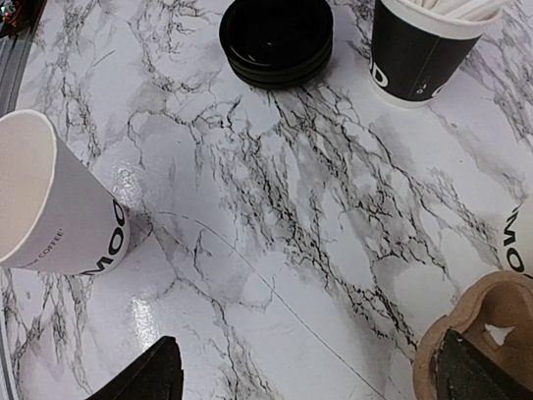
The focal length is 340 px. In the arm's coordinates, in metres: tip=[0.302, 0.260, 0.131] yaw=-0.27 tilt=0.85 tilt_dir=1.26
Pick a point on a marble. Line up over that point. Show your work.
Marble: pixel (317, 218)
Going straight down, the gripper lands at: (301, 339)
Offset right in the picture ≈ 0.012 m
Offset up in the picture ≈ 0.082 m
Picture right, in the arm's axes = (cos(yaw), sin(yaw)) = (cos(-0.27), sin(-0.27)) = (0.964, -0.267)
Picture up, in the arm's axes = (-sin(yaw), cos(yaw)) = (0.267, 0.964)
Move = offset right · picture right + offset up · picture up = 0.012 · (0.964, -0.267) + 0.082 · (0.267, 0.964) = (0.033, 0.076) m
Goal = tip + move = (0.302, 0.260) + (0.033, 0.076) = (0.335, 0.336) m
Distance to move = √(0.033² + 0.076²) = 0.083 m
Lined up before moving (within 0.02 m)? 0.083 ≥ 0.02, so no
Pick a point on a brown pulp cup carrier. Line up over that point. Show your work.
Brown pulp cup carrier: pixel (505, 301)
Going straight down, the gripper lands at: (301, 339)
Offset right in the picture ≈ 0.130 m
Offset up in the picture ≈ 0.013 m
Picture right, in the arm's axes = (cos(yaw), sin(yaw)) = (cos(-0.27), sin(-0.27)) = (0.964, -0.267)
Picture up, in the arm's axes = (-sin(yaw), cos(yaw)) = (0.267, 0.964)
Move = offset right · picture right + offset up · picture up = 0.130 · (0.964, -0.267) + 0.013 · (0.267, 0.964) = (0.129, -0.022) m
Goal = tip + move = (0.302, 0.260) + (0.129, -0.022) = (0.431, 0.238) m
Distance to move = √(0.129² + (-0.022)²) = 0.131 m
Lined up before moving (within 0.02 m)? 0.131 ≥ 0.02, so no
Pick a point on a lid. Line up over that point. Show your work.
Lid: pixel (278, 27)
Going straight down, the gripper lands at: (301, 339)
Offset right in the picture ≈ -0.018 m
Offset up in the picture ≈ 0.234 m
Picture right, in the arm's axes = (cos(yaw), sin(yaw)) = (cos(-0.27), sin(-0.27)) = (0.964, -0.267)
Picture up, in the arm's axes = (-sin(yaw), cos(yaw)) = (0.267, 0.964)
Move = offset right · picture right + offset up · picture up = -0.018 · (0.964, -0.267) + 0.234 · (0.267, 0.964) = (0.045, 0.230) m
Goal = tip + move = (0.302, 0.260) + (0.045, 0.230) = (0.347, 0.490) m
Distance to move = √(0.045² + 0.230²) = 0.234 m
Lined up before moving (within 0.02 m)? 0.234 ≥ 0.02, so no
